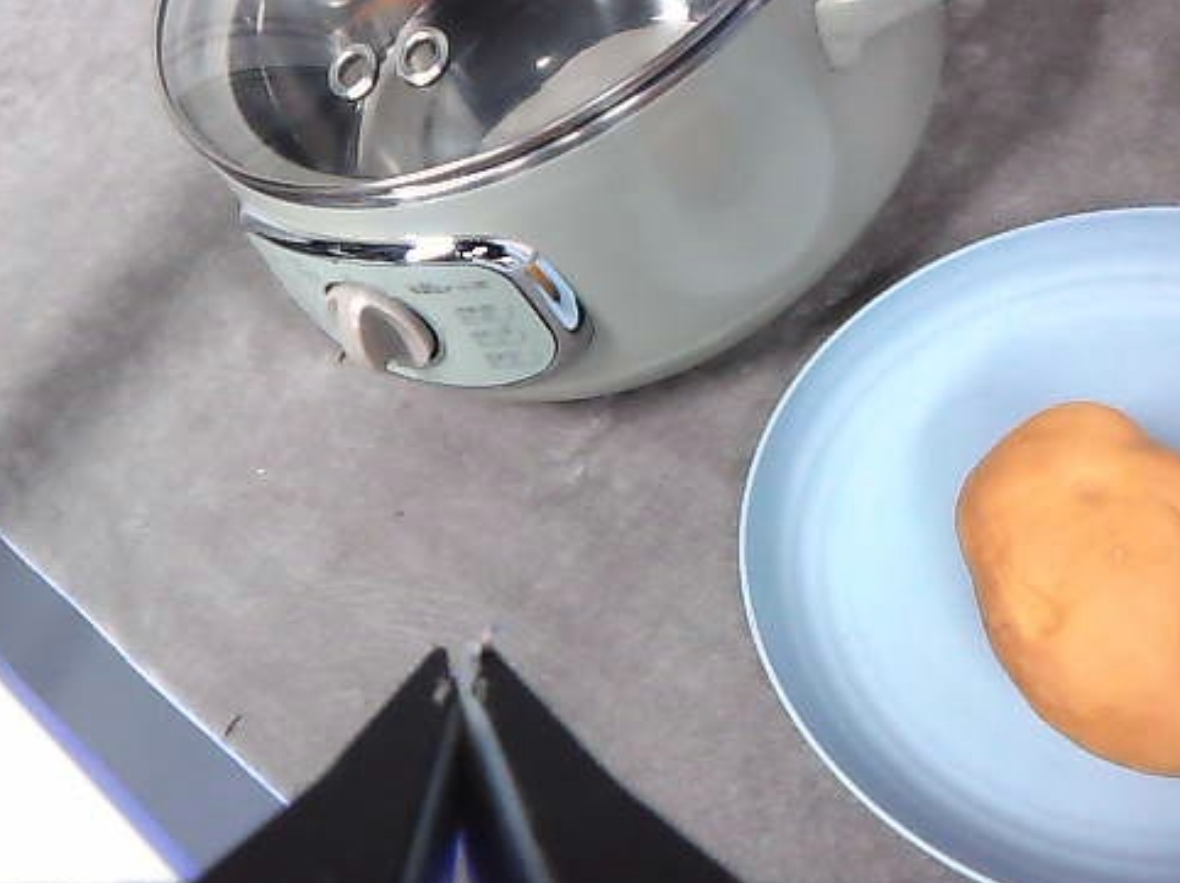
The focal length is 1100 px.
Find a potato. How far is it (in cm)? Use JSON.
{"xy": [1105, 578], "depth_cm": 25.6}
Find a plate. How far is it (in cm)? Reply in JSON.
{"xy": [860, 590], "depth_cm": 33.0}
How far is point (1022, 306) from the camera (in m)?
0.341
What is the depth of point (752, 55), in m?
0.285
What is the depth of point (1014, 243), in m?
0.338
